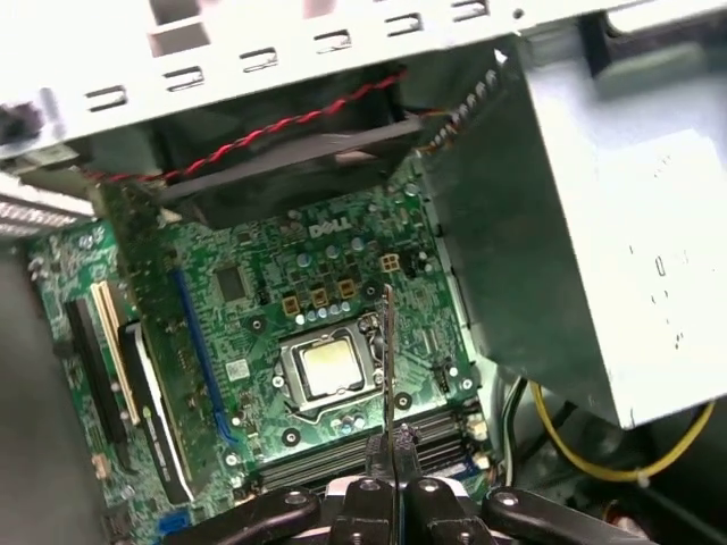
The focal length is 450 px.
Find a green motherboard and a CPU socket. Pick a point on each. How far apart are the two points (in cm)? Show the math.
Green motherboard: pixel (256, 315), depth ≈ 28.4 cm
CPU socket: pixel (329, 368), depth ≈ 28.2 cm
Difference in the image plane ≈ 5.7 cm
Depth difference = 28.4 − 28.2 = 0.2 cm
Total distance = √(difference in the image plane² + depth difference²) = √(5.7² + 0.2²) = 5.7 cm
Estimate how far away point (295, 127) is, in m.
0.142
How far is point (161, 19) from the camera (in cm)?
26.5
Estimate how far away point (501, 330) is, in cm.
24.8
